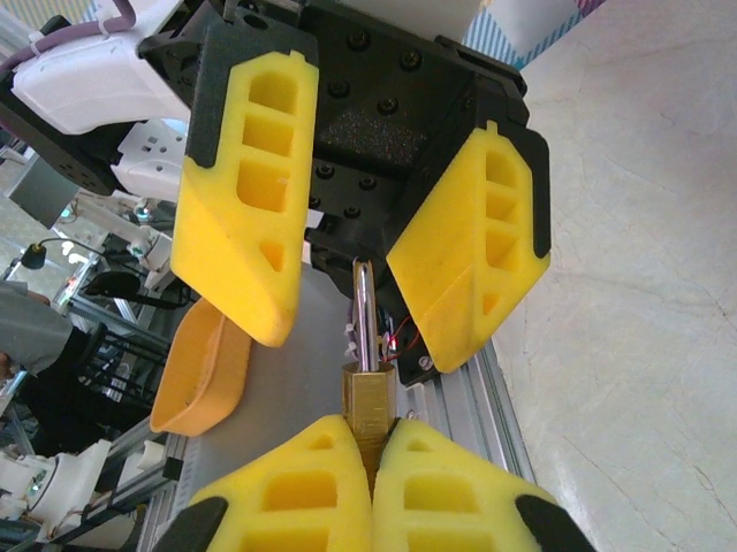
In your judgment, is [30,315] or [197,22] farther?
[30,315]

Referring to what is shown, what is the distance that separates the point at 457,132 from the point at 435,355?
0.215 ft

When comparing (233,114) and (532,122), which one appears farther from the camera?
(532,122)

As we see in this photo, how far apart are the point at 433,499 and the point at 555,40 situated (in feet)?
2.270

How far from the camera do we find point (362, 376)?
85mm

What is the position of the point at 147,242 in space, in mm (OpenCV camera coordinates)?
(-597, -99, 1251)

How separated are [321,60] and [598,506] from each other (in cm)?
29.2

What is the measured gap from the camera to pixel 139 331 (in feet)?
10.258

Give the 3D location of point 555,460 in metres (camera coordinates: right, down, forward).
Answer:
(0.130, 0.124, 0.304)

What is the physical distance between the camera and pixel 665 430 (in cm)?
26.9

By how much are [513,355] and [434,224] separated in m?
0.270

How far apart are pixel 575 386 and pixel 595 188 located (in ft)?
0.610

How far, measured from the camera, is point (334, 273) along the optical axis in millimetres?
399

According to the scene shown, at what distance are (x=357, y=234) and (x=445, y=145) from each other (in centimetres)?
25.0

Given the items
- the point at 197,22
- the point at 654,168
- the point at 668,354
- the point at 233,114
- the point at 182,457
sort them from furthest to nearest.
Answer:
1. the point at 182,457
2. the point at 654,168
3. the point at 668,354
4. the point at 197,22
5. the point at 233,114

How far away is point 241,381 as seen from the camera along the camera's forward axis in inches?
25.63

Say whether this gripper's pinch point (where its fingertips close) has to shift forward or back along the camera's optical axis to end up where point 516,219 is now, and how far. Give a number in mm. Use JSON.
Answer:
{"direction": "forward", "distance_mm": 26}

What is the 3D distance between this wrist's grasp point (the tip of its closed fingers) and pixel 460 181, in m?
0.074

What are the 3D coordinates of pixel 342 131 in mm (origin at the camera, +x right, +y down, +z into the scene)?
(-7, -47, 147)

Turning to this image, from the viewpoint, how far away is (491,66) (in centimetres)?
14.4

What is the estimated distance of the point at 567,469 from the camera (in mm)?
296

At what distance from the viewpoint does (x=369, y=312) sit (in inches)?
3.54

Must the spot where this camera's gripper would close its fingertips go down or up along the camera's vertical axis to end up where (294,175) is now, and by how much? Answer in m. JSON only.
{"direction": "up", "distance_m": 0.056}

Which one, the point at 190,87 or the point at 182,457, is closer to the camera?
the point at 190,87

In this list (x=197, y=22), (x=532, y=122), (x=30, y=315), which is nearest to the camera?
(x=197, y=22)

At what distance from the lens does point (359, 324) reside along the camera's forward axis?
0.293ft

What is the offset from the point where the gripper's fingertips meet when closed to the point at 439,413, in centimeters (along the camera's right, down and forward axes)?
(6.5, 8.3, 30.0)
